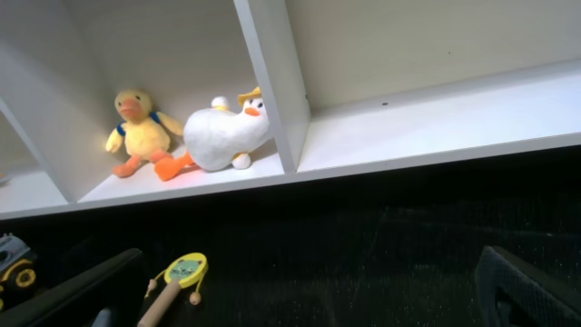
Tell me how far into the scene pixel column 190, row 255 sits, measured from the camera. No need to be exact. 14 inches
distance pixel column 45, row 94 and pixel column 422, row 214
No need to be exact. 20 inches
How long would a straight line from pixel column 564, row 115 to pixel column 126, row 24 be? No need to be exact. 22 inches
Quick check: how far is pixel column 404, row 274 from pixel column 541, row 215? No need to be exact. 6 inches
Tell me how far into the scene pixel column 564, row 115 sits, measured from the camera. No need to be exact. 11 inches
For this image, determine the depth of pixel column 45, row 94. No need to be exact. 15 inches
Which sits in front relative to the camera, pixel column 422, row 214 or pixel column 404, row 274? pixel column 404, row 274
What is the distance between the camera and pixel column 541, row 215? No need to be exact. 12 inches
